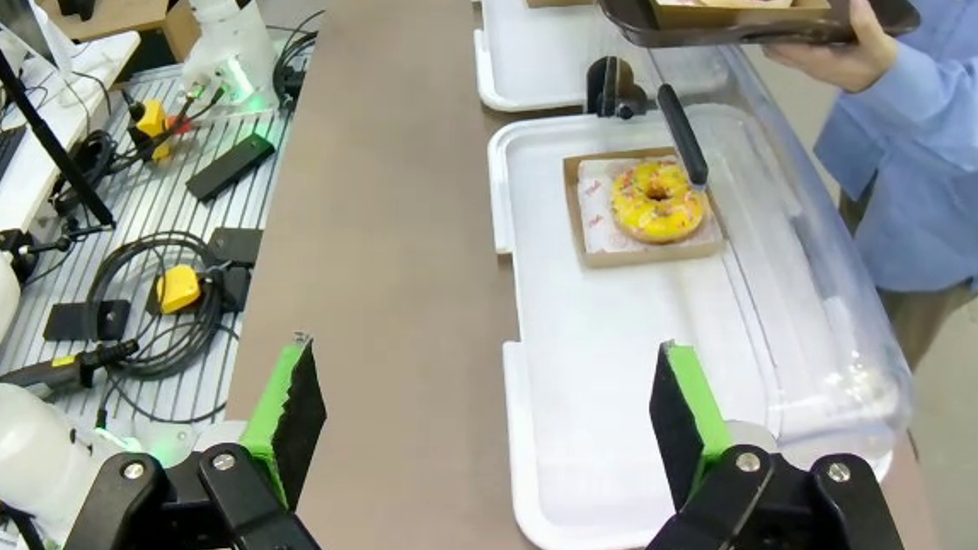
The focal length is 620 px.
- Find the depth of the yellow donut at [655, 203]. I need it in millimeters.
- 572 millimeters
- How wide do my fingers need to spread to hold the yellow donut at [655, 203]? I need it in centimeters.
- 8.8 centimeters
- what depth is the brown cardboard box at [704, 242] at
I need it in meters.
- 0.551 meters
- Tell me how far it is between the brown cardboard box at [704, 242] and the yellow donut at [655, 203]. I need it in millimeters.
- 61 millimeters
